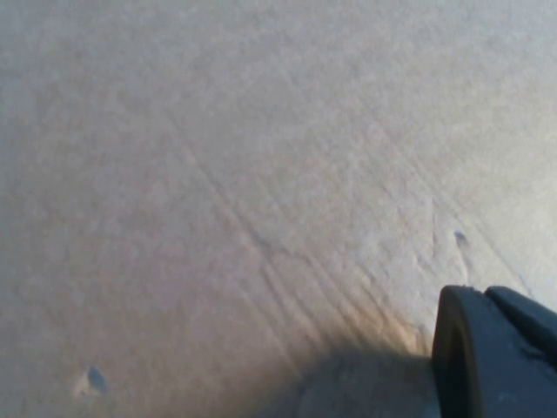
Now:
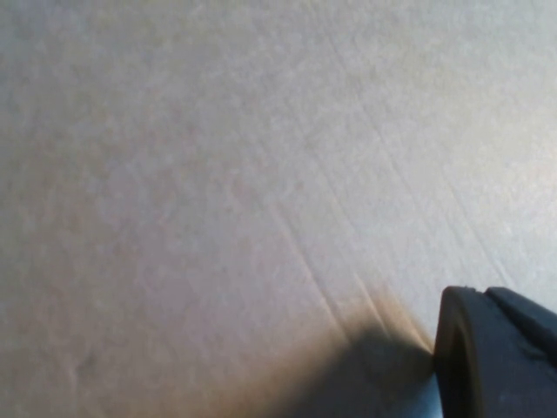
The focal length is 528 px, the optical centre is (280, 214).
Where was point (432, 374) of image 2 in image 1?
on the gripper
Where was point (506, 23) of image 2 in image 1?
out of view
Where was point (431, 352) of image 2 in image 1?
on the gripper
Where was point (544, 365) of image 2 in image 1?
on the gripper
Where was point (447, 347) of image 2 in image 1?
on the gripper
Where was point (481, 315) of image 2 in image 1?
on the gripper
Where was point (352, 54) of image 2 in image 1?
hidden
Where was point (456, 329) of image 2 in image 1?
on the gripper
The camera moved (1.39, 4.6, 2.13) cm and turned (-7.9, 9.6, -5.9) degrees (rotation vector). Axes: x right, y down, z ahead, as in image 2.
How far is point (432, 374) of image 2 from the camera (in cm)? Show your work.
Match in image 1: it moves with the camera, so can't triangulate
Depth ≈ 11.8 cm
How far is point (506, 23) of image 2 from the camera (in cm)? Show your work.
Match in image 1: out of view, so can't triangulate
Depth ≈ 16.4 cm
